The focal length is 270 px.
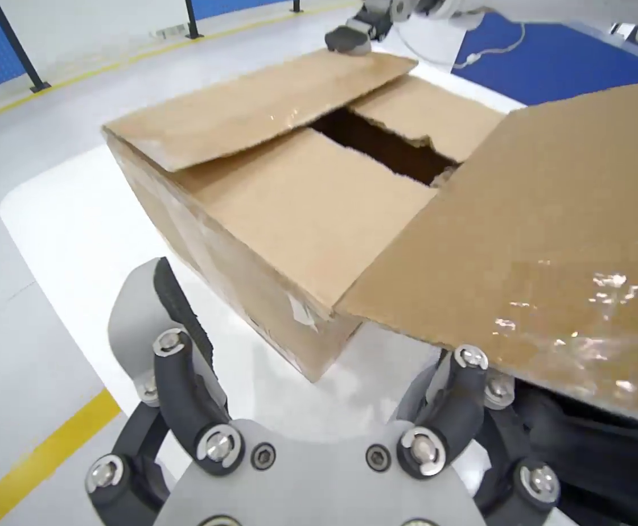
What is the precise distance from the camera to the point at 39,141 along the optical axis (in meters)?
1.52

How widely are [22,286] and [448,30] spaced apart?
4336 millimetres

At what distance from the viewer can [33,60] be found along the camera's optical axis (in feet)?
5.80

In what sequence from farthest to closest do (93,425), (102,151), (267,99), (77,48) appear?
(77,48)
(93,425)
(102,151)
(267,99)

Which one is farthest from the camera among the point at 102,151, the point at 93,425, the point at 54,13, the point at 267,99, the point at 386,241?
the point at 54,13

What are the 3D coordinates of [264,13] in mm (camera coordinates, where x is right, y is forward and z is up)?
(-598, 2876, 2727)

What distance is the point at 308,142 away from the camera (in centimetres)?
21.0

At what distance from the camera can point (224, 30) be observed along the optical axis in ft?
8.62

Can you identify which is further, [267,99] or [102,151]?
[102,151]

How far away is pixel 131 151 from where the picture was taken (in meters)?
0.19

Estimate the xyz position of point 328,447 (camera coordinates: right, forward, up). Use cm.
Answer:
(0.2, 5.6, -3.9)

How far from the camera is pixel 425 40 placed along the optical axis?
2722mm

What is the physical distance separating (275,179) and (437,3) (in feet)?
1.18

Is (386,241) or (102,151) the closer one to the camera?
(386,241)

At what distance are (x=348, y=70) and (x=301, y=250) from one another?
0.25m

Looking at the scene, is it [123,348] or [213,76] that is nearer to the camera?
[123,348]

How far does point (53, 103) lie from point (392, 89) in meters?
2.61

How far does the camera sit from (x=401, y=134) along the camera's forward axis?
0.769 feet

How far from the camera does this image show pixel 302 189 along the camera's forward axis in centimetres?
18.0

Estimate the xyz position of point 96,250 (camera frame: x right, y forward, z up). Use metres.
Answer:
(-0.277, 0.328, 0.016)

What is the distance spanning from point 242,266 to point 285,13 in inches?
159.38

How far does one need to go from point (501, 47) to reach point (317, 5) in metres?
3.41

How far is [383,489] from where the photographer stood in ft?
0.16
